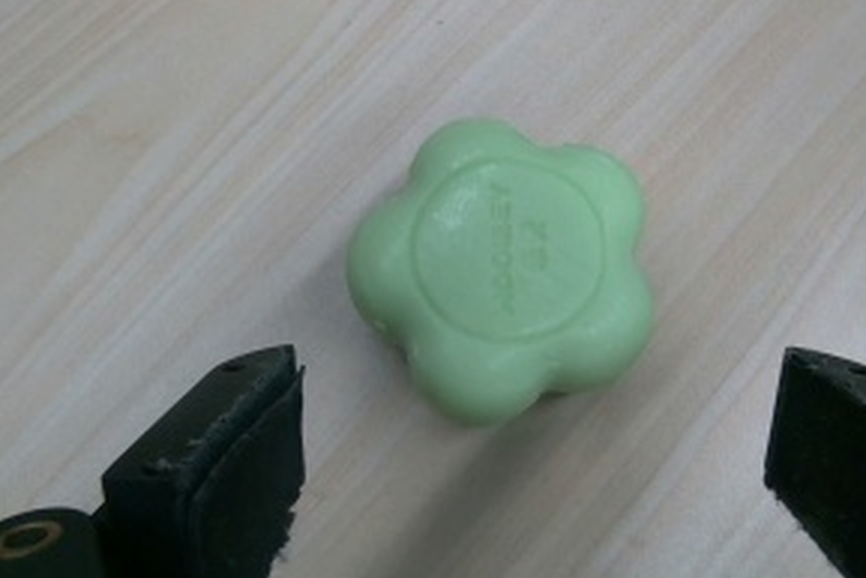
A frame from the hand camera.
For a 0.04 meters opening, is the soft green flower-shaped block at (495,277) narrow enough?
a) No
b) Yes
a) No
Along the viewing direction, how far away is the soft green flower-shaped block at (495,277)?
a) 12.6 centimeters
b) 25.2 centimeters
a) 12.6 centimeters
